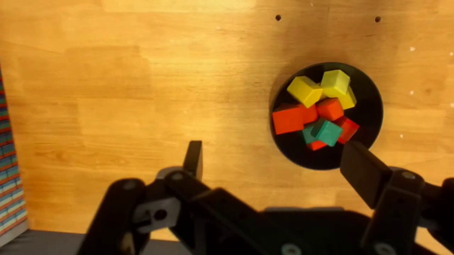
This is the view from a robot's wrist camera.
Q1. Looking at this photo directly, which side of the picture is the yellow block near (303, 89) on, left or right?
A1. right

Q2. After a quarter turn clockwise of the image, which of the green block near (327, 131) or the yellow block near (303, 89) lies closer to the left edge?
A2. the green block

